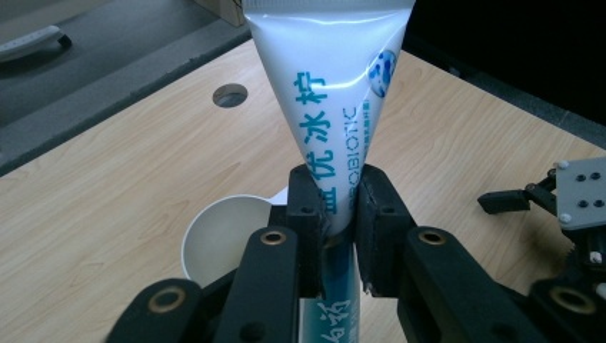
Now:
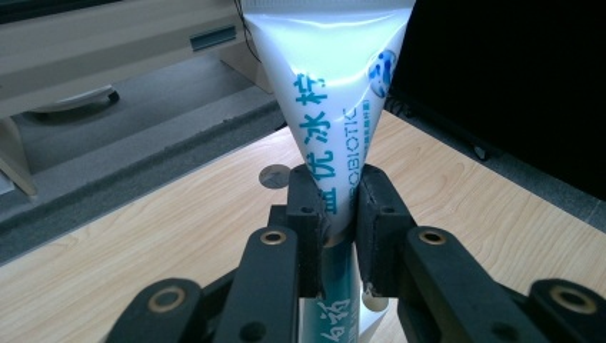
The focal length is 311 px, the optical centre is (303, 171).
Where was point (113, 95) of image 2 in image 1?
[64, 39]
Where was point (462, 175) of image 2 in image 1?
[419, 79]
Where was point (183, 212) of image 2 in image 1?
[136, 137]
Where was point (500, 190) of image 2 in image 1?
[456, 92]
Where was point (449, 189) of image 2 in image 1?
[406, 94]
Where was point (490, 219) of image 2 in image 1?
[444, 119]
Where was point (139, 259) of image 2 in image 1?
[94, 185]
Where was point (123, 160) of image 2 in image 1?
[88, 110]
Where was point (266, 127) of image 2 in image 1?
hidden
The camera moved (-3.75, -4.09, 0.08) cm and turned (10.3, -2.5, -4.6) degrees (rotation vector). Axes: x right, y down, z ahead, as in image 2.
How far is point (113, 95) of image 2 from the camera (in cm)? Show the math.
Match in image 1: (64, 39)
Lens distortion: small
Corrected for the turn = (64, 39) rotated by (-10.3, 2.5, 4.6) degrees = (106, 88)
Disparity in x = 106 - 113 = -7 px, too small to triangulate
Depth by eye ~ 174.7 cm
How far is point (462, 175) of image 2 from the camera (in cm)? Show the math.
Match in image 1: (419, 79)
Lens distortion: small
Corrected for the turn = (419, 79) rotated by (-10.3, 2.5, 4.6) degrees = (435, 146)
Disparity in y = 146 - 175 = -29 px
Pixels from centre = 146 - 171 = -25 px
Depth = (focal length * move down - pixels from centre * move ahead) / disparity = (311 * (-4.09) - (-25) * 0.08) / (-29) = (-1271.99 - (-2)) / (-29) = -1269.99 / (-29) = 43.8 cm
